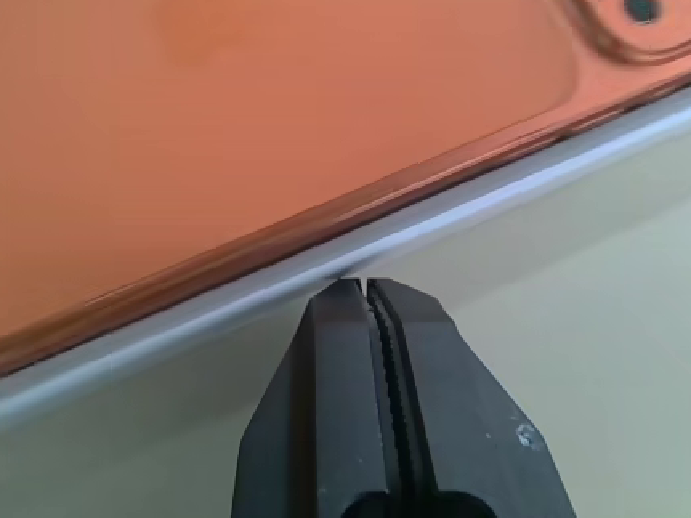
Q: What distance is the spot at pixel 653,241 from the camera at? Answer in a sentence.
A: Its depth is about 0.120 m.
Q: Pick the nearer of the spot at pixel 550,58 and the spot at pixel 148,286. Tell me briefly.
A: the spot at pixel 148,286
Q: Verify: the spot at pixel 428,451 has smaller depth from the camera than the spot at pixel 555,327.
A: yes
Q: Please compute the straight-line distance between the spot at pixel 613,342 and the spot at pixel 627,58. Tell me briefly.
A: Best guess: 0.048 m.
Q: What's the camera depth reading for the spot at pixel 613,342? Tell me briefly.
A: About 0.113 m.
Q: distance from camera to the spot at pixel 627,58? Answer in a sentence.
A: It's 0.105 m away.
